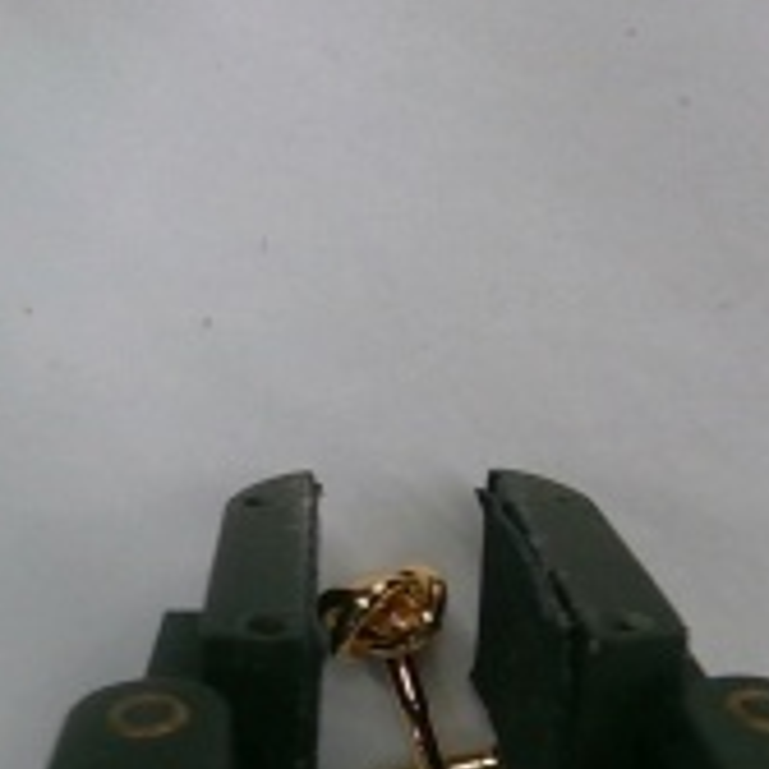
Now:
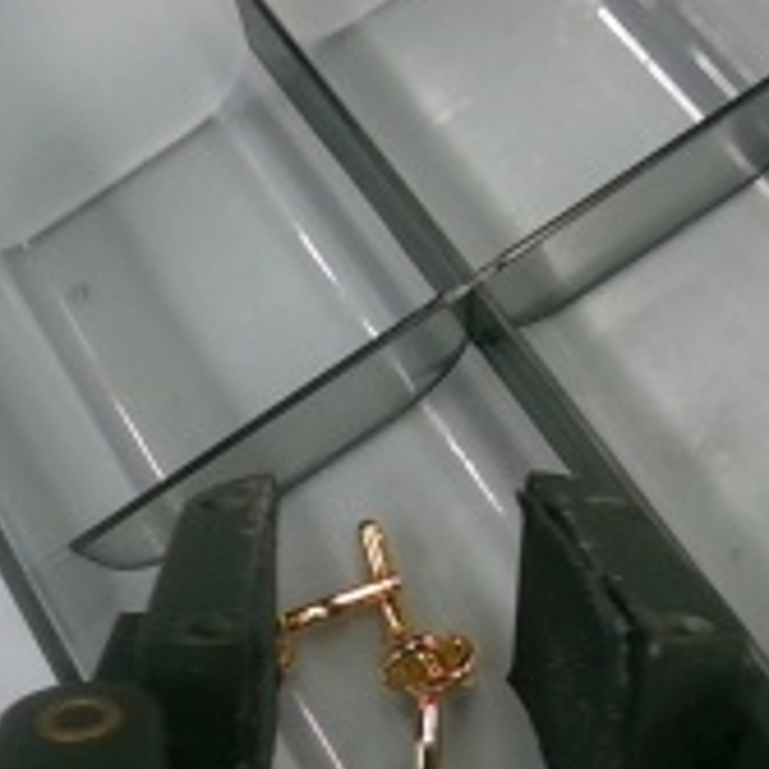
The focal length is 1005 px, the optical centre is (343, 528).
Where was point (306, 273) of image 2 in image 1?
out of view
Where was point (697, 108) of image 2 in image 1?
out of view
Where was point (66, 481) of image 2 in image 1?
out of view
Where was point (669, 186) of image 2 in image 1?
out of view
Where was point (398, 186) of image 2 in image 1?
out of view
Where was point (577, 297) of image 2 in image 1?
out of view
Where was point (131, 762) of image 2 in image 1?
on the gripper
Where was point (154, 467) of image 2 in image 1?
out of view
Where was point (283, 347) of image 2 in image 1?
out of view
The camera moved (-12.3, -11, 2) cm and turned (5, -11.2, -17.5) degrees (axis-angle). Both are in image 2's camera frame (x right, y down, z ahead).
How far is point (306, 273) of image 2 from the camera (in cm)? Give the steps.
In image 1: out of view, so can't triangulate
Depth ~ 15.3 cm
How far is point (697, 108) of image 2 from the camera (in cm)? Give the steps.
In image 1: out of view, so can't triangulate
Depth ~ 14.7 cm
